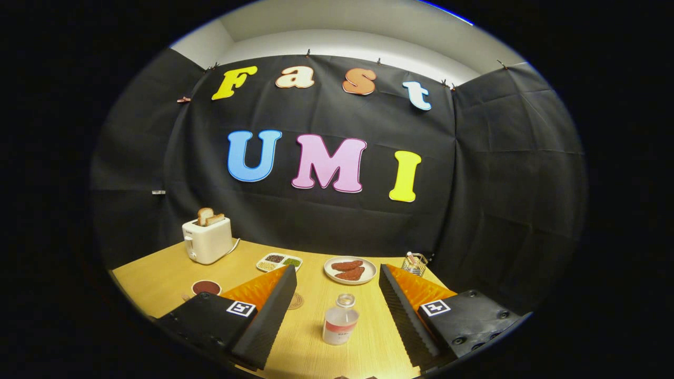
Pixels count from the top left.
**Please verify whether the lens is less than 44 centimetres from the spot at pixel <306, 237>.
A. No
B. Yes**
A

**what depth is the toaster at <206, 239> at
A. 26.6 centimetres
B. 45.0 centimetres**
B

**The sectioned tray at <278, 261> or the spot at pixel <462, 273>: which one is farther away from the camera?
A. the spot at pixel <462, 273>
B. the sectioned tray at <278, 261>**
A

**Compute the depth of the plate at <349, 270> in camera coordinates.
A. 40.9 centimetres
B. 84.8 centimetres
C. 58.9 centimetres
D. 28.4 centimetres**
C

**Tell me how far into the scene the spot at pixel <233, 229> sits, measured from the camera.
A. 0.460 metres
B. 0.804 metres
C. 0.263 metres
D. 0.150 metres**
B

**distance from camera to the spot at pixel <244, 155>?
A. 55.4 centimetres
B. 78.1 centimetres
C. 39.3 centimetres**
B

